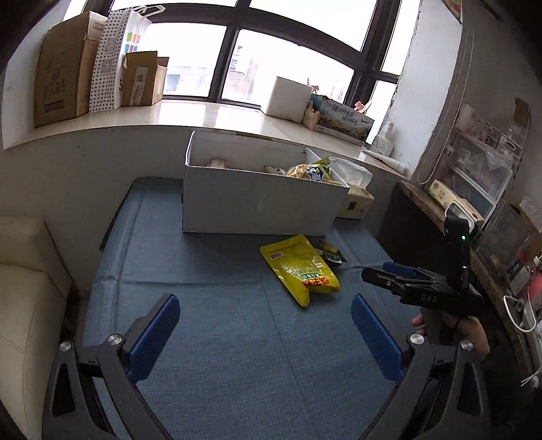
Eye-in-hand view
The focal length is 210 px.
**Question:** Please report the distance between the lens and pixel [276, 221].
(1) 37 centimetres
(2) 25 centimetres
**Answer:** 1

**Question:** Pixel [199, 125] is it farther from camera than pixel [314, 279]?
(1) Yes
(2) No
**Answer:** 1

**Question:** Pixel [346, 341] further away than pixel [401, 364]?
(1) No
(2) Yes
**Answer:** 2

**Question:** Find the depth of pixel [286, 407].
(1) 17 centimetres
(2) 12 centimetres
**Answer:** 1

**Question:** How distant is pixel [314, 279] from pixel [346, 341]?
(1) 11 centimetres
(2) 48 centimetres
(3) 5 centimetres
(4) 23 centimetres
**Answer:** 1

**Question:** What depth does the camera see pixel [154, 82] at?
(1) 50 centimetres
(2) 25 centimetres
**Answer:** 1

